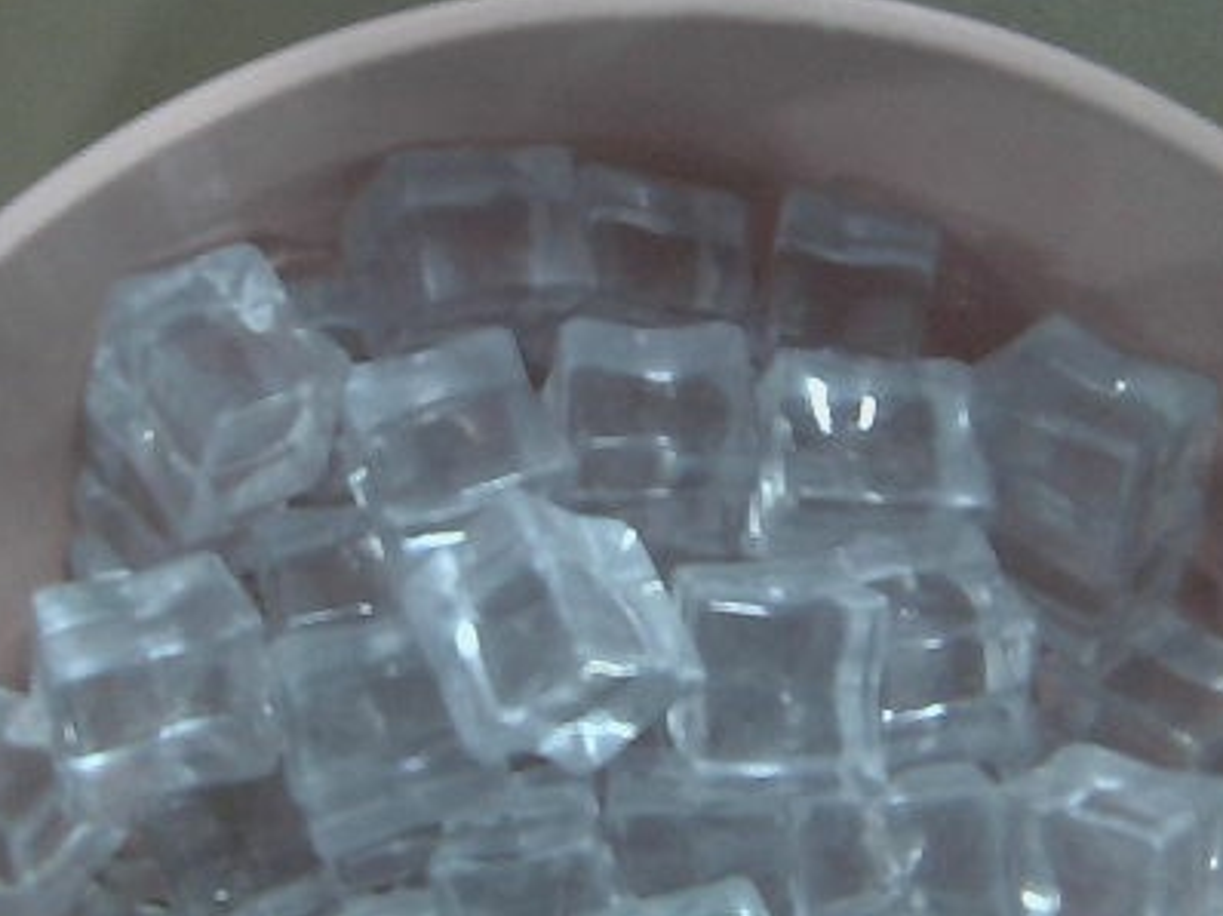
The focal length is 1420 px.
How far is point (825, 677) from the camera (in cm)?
16.6
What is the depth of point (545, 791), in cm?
16.5
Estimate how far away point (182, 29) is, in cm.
22.8
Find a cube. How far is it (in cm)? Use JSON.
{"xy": [545, 619], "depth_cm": 15.5}
